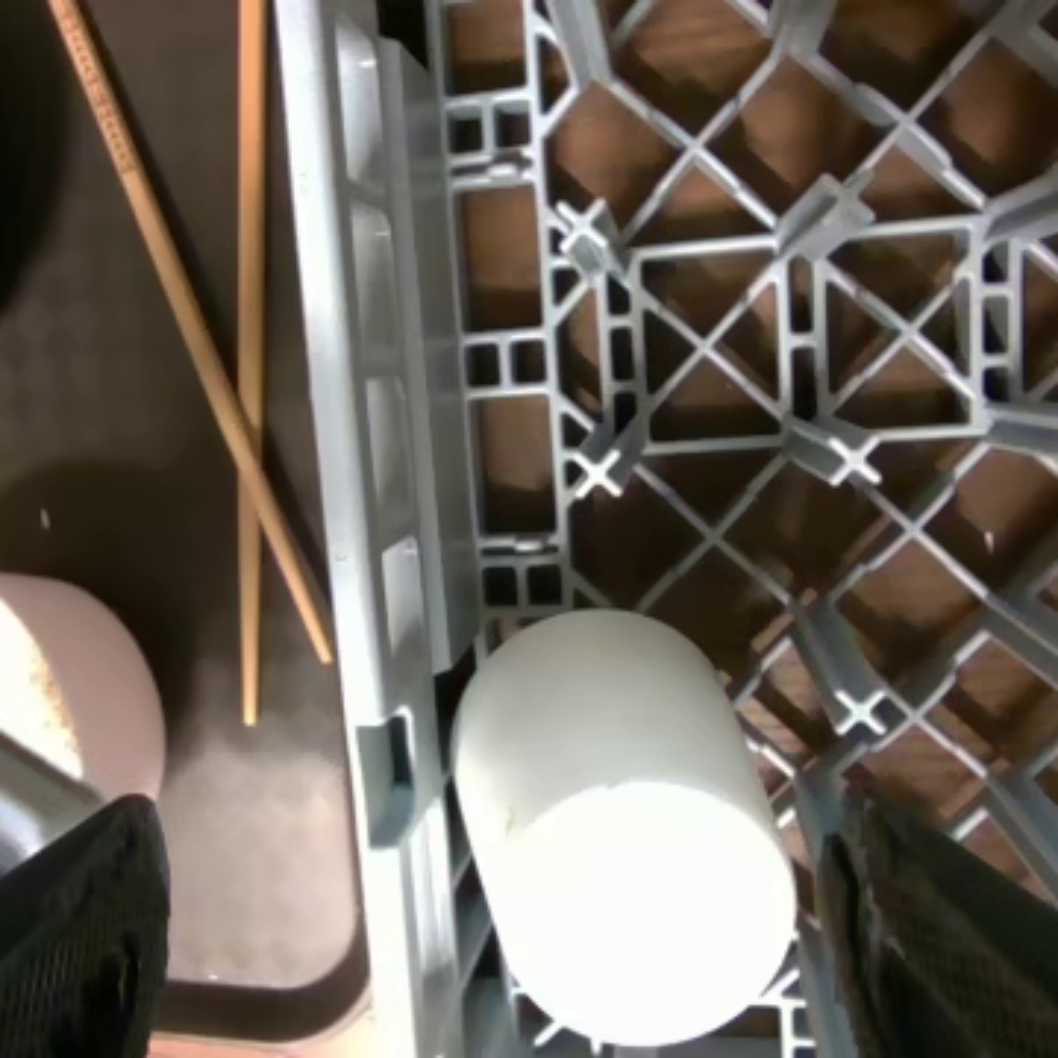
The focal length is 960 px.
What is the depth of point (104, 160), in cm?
30.8
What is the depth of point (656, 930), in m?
0.183
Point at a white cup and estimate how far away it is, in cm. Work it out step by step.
Pixel: (609, 789)
Edges: (482, 874), (759, 782)
Apparent span = √((759 − 482)² + (874 − 782)²) = 292 px
Real span ≈ 5.8 cm
Depth = focal length × real span ÷ apparent span = 960 × 5.8 ÷ 292 = 19.1 cm
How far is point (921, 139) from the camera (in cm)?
24.2
